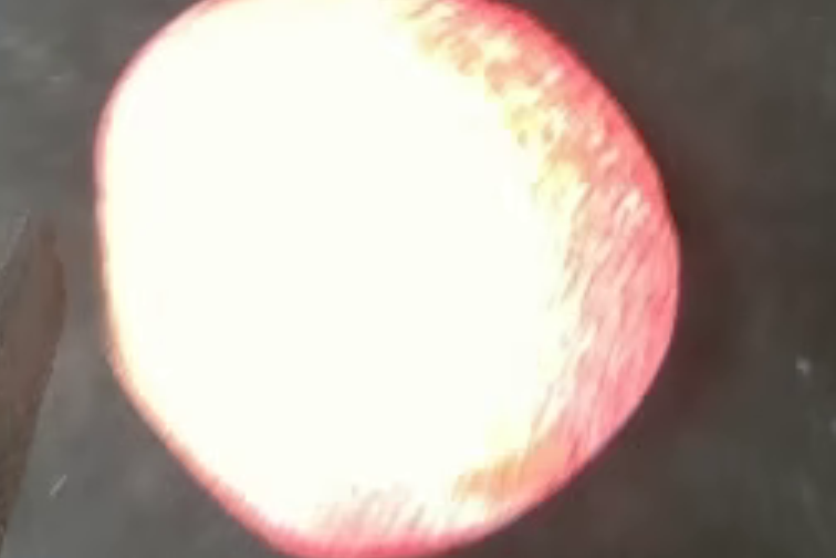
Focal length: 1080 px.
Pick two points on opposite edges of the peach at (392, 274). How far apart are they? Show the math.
Real size ≈ 6.6 cm
Opposite edges: (176, 21), (568, 480)
Apparent size = sqrt((568 - 176)^2 + (480 - 21)^2) = 604 px
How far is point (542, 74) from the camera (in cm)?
11.3
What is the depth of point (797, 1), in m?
0.15
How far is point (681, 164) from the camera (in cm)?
16.0
